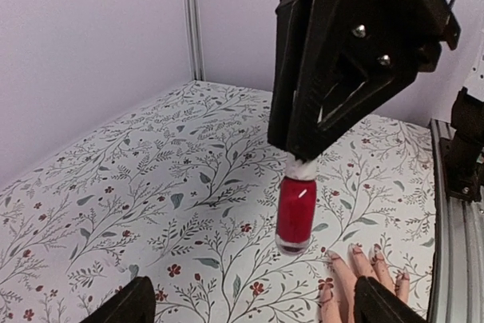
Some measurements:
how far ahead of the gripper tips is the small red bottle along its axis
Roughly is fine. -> 2 inches.
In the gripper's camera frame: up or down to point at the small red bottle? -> Up.
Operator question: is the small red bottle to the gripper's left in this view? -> No.
